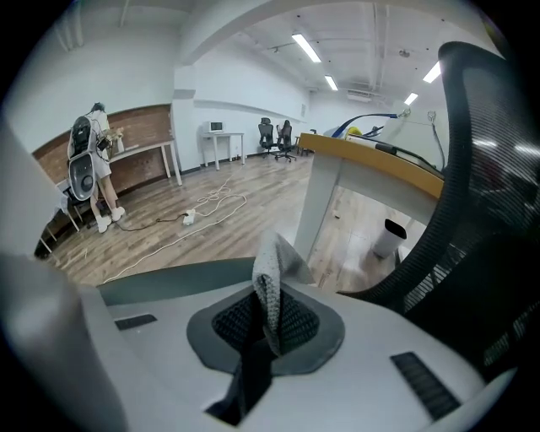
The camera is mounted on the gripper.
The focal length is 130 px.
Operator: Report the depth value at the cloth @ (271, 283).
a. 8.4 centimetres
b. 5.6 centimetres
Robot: a
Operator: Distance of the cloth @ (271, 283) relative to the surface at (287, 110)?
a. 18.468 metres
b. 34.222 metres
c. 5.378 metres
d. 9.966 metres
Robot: c
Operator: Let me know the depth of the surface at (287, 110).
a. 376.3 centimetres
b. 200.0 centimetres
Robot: a
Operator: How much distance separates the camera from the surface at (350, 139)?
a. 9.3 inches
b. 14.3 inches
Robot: a
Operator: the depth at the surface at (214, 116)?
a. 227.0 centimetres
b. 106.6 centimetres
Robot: a
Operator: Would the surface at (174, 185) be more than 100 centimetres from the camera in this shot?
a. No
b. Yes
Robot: b
